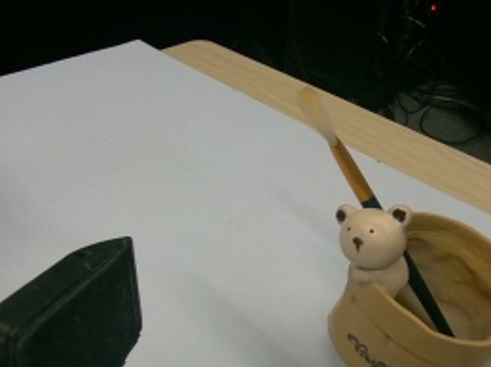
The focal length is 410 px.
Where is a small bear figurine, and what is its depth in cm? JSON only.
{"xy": [372, 227], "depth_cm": 16.4}
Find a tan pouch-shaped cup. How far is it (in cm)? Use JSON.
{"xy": [419, 366], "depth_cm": 17.5}
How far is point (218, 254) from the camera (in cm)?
28.6
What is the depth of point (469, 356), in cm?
16.0
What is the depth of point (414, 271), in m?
0.20
